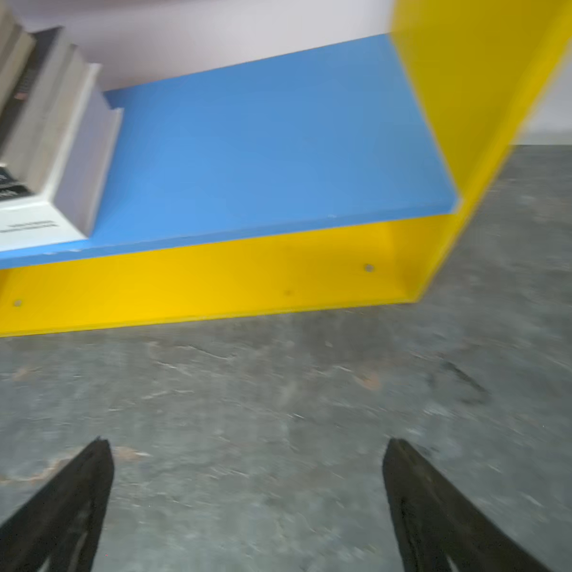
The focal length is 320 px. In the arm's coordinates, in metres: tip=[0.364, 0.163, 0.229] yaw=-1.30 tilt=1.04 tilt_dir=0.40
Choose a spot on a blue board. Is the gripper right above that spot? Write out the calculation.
Blue board: pixel (287, 144)
Spot straight below the gripper: (295, 477)
Offset right in the picture ≈ 0.023 m (as if seen from straight overhead; perspective puts the point's pixel left of the landing spot)
Offset up in the picture ≈ 0.214 m
Picture right, in the arm's axes = (cos(yaw), sin(yaw)) = (cos(-1.30), sin(-1.30)) = (0.267, -0.964)
Picture up, in the arm's axes = (-sin(yaw), cos(yaw)) = (0.964, 0.267)
Move = offset right * picture right + offset up * picture up = 0.023 * (0.267, -0.964) + 0.214 * (0.964, 0.267) = (0.212, 0.035) m
Target = tip + move = (0.364, 0.163) + (0.212, 0.035) = (0.576, 0.198) m
Length of the move = sqrt(0.212^2 + 0.035^2) = 0.215 m
Lined up (within 0.02 m)? 0.215 >= 0.02, so no
